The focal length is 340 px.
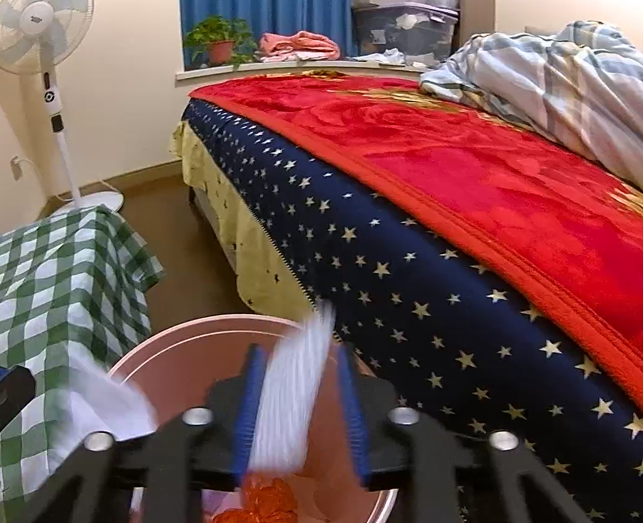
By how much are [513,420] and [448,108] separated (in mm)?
569

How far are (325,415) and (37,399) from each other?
0.270 metres

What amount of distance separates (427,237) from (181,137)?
3.431ft

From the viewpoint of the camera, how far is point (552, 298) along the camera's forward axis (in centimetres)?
13.4

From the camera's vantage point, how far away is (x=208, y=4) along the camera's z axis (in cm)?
154.4

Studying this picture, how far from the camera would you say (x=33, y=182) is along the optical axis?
3.327 feet

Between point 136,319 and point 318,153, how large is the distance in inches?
14.37

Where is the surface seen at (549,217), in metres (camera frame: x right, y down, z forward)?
(0.154, -0.030, 0.186)

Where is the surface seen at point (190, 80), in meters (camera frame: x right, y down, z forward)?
(-0.586, -0.842, 1.290)

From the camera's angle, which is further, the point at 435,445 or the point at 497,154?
the point at 497,154

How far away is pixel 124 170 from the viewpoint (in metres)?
1.330

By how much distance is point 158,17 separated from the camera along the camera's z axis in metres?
1.042

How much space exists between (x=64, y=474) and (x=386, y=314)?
202 mm

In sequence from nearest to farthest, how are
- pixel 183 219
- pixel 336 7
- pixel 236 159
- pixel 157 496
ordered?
pixel 157 496 < pixel 236 159 < pixel 183 219 < pixel 336 7

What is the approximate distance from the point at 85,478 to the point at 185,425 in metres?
0.029

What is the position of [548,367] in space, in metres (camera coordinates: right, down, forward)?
(0.105, 0.046, 0.121)

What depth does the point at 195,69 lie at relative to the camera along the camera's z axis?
52.73 inches

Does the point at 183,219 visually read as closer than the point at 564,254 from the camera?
No

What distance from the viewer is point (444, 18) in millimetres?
1698

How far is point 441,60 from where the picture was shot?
1904 millimetres

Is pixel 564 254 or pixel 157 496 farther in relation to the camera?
pixel 564 254

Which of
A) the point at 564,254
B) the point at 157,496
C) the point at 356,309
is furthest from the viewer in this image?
the point at 356,309

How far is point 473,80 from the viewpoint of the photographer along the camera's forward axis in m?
0.654
